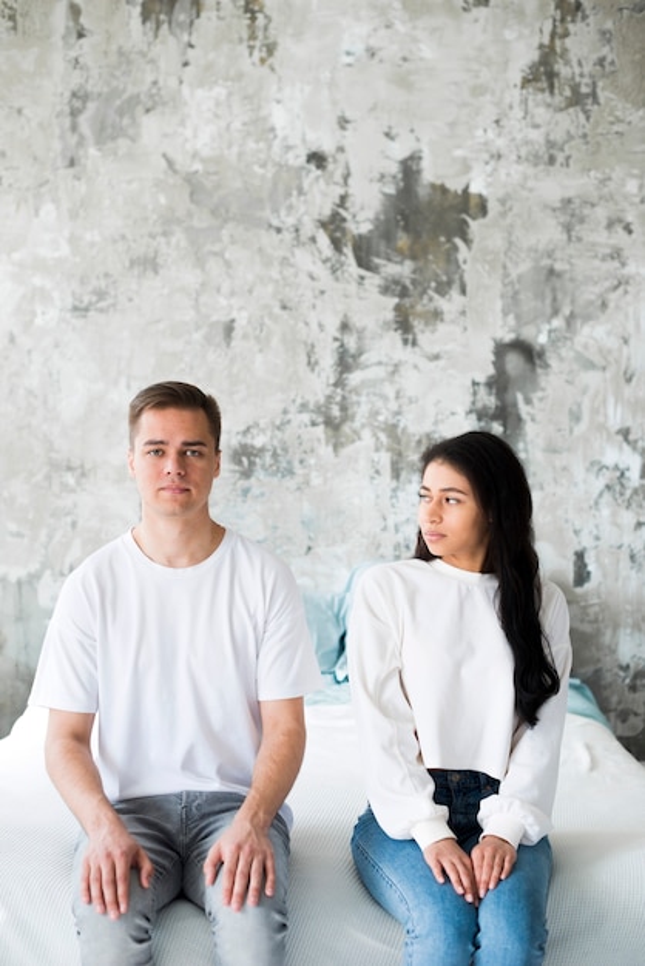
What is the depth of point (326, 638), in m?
3.344
